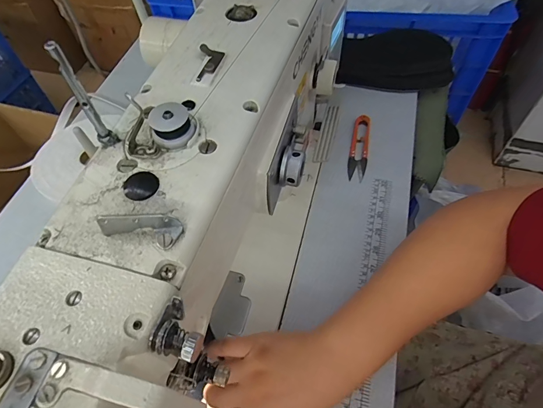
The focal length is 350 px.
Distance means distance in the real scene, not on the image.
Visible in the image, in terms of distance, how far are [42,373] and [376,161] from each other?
1.487 ft

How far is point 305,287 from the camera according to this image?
1.346 feet

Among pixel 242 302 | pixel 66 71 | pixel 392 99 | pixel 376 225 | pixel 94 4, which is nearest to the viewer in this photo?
pixel 66 71

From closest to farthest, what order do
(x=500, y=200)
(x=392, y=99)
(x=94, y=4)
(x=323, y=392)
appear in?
(x=323, y=392) → (x=500, y=200) → (x=392, y=99) → (x=94, y=4)

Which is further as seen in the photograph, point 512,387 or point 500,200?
point 512,387

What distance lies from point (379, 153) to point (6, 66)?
149.1 cm

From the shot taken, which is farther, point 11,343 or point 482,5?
point 482,5

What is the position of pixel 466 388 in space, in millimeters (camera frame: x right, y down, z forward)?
(263, 248, 478)

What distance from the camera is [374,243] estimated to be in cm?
44.0

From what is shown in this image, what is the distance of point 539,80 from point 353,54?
1.071m

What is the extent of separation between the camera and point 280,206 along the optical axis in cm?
46.4

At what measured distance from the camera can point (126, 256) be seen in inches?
7.50

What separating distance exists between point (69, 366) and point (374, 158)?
17.66 inches

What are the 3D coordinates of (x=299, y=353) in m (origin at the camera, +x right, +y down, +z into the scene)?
(0.023, 0.124, 0.294)

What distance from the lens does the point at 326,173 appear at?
50.1 centimetres

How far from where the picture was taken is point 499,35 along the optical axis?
0.621 metres

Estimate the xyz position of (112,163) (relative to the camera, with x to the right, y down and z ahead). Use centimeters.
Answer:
(-10.1, -2.6, 22.6)

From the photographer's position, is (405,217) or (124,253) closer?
(124,253)

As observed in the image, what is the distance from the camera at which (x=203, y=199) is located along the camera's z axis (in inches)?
8.26

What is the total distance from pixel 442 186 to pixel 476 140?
784mm

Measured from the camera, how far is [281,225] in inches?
18.01

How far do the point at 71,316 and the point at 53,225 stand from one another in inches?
2.32

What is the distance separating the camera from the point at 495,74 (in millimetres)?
1503
